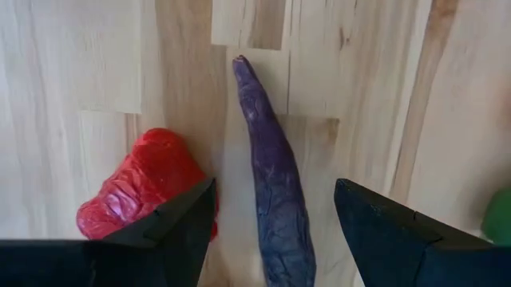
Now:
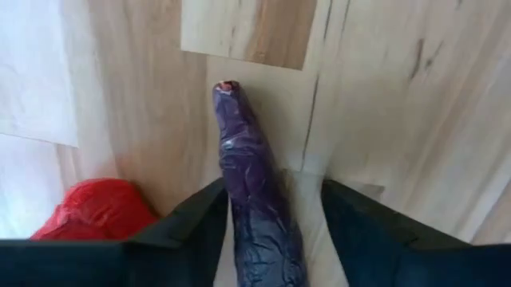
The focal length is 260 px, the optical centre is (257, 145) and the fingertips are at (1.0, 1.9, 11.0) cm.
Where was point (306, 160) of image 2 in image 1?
[289, 108]
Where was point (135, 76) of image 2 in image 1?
[183, 64]
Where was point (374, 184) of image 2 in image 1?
[332, 117]
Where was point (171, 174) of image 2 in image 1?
[204, 126]
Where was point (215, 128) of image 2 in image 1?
[234, 88]
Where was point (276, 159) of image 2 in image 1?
[272, 106]
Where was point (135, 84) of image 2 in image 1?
[182, 69]
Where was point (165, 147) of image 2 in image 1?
[200, 107]
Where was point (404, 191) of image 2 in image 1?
[351, 120]
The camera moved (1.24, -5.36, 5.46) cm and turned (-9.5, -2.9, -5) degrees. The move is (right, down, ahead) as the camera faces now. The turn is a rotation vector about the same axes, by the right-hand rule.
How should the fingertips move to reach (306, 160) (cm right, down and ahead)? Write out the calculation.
In image 1: (289, 108)
Lens distortion: small
With the camera's turn undone = (289, 108) rotated by (9.5, 2.9, 5) degrees = (309, 66)
Shift in y = 66 − 160 = -94 px
Pixels from centre = 66 − 145 = -79 px
Depth = (focal length × move down − pixels from centre × move ahead) ÷ shift = (260 × (-5.36) − (-79) × 5.46) ÷ (-94) = (-1393.6 − (-431.34)) ÷ (-94) = -962.26 ÷ (-94) = 10.2 cm
Right of the camera = (x − centre x) × depth ÷ focal length = (306 − 257) × 10.2 ÷ 260 = 1.9 cm
Down from the camera = (y − centre y) × depth ÷ focal length = (160 − 145) × 10.2 ÷ 260 = 0.6 cm
Offset = (right, down, depth) − fingertips = (1.9, 0.6, 10.2) − (1.0, 1.9, 11.0) = (0.9, -1.3, -0.8) cm
Between the fingers? maybe
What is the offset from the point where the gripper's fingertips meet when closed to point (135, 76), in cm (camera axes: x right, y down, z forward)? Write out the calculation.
In image 1: (183, 64)
Lens distortion: small
With the camera's turn undone = (183, 64) rotated by (9.5, 2.9, 5) degrees = (202, 9)
Shift in x = 202 − 135 = 67 px
Pixels from centre = 202 − 257 = -55 px
Depth = (focal length × move right − pixels from centre × move ahead) ÷ shift = (260 × 1.24 − (-55) × 5.46) ÷ 67 = (322.4 − (-300.3)) ÷ 67 = 622.7 ÷ 67 = 9.3 cm
Right of the camera = (x − centre x) × depth ÷ focal length = (135 − 257) × 9.3 ÷ 260 = -4.4 cm
Down from the camera = (y − centre y) × depth ÷ focal length = (76 − 145) × 9.3 ÷ 260 = -2.5 cm
Offset = (right, down, depth) − fingertips = (-4.4, -2.5, 9.3) − (1.0, 1.9, 11.0) = (-5.4, -4.4, -1.7) cm
Between the fingers? no
